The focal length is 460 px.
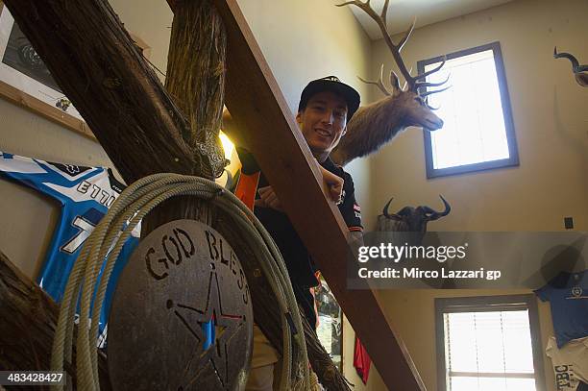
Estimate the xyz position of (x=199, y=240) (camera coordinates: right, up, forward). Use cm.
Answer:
(-14, -6, 66)

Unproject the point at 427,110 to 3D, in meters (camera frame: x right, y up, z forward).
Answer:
(1.16, 0.74, 4.05)

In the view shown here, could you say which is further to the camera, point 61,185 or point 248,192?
point 61,185

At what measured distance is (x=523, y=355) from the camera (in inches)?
165

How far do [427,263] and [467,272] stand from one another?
35.1 inches

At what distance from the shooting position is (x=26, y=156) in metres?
1.57

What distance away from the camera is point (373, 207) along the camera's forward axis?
531 cm

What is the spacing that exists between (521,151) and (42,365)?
5.07m

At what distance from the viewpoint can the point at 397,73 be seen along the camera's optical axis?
19.0 ft

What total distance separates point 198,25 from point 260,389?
81 cm

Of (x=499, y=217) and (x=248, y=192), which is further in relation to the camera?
(x=499, y=217)

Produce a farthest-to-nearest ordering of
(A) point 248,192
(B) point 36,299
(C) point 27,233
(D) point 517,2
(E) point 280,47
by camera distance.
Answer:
(D) point 517,2
(E) point 280,47
(C) point 27,233
(A) point 248,192
(B) point 36,299

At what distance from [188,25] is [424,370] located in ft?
14.2

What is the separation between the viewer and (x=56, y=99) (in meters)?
1.73

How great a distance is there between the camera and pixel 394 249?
2625mm

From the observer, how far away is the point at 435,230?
4902 millimetres

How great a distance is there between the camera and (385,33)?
166 inches

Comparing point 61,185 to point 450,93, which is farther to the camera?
point 450,93

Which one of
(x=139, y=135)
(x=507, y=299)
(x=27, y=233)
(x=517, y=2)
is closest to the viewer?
(x=139, y=135)

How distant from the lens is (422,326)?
4570mm

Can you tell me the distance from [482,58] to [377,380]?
3.82 metres

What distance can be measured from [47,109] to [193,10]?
110cm

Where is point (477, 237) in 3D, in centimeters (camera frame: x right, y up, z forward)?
(179, -41, 451)
